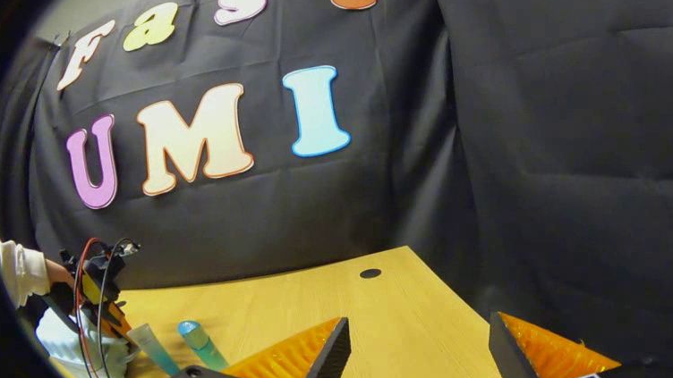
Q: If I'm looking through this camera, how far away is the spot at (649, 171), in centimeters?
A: 34.1
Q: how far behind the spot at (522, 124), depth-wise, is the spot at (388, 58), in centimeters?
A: 26.6
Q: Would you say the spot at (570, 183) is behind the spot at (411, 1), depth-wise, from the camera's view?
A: Nope
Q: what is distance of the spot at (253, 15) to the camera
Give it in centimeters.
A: 90.8
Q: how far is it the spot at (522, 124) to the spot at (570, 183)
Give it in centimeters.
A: 26.2
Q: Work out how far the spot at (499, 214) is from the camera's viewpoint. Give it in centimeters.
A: 87.9
